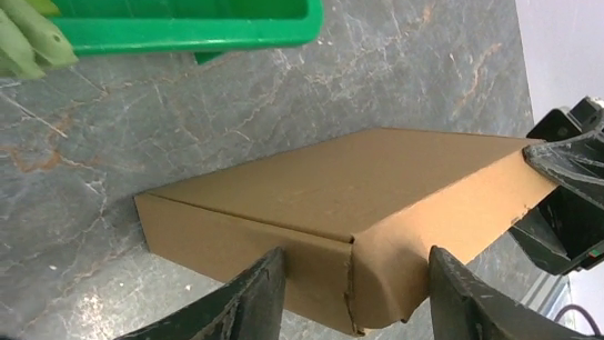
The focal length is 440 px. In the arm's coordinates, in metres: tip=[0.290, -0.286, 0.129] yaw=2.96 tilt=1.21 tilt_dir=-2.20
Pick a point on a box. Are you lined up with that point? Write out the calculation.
Box: at (356, 206)
Going straight down, the gripper lands at: (355, 261)
Offset right in the image ≈ 0.005 m
Offset up in the image ≈ 0.020 m
Image right, in the arm's axes = (cos(yaw), sin(yaw)) = (cos(2.96), sin(2.96)) = (-0.984, 0.181)
Image up, in the arm's axes = (-sin(yaw), cos(yaw)) = (-0.181, -0.984)
Move = offset right × image right + offset up × image up = 0.005 × (-0.984, 0.181) + 0.020 × (-0.181, -0.984) = (-0.009, -0.019) m
New position = tip + move = (0.290, -0.286) + (-0.009, -0.019) = (0.281, -0.305) m
Length of the move = √((-0.009)² + (-0.019)²) = 0.021 m
Lined up (within 0.02 m)? 0.021 ≥ 0.02, so no
